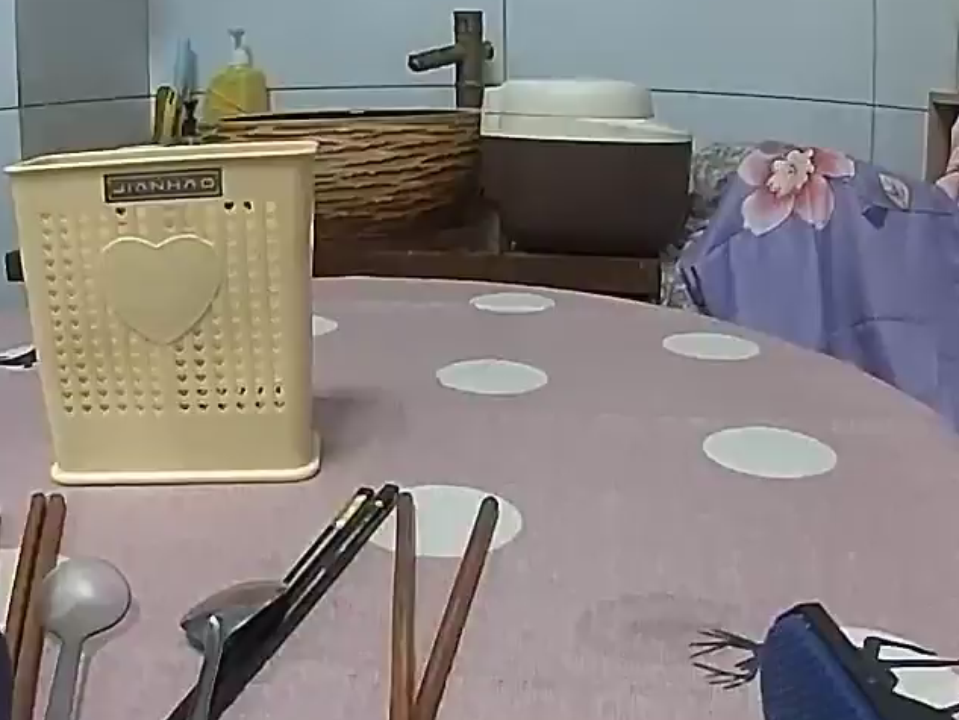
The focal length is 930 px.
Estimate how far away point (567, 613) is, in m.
0.320
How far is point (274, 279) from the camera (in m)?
0.411
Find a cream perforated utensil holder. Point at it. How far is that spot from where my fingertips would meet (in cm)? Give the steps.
Where the fingertips would meet: at (392, 606), depth ≈ 12.9 cm
Cream perforated utensil holder: at (167, 264), depth ≈ 40.5 cm
Forward = object depth - fingertip depth = 40.5 - 12.9 = 27.6 cm
Right of the fingertips ≈ -9.8 cm
Down from the fingertips ≈ -7.4 cm
Distance = sqrt(forward^2 + right^2 + down^2) = sqrt(27.6^2 + (-9.8)^2 + (-7.4)^2) = 30.2 cm
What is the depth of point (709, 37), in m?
1.312
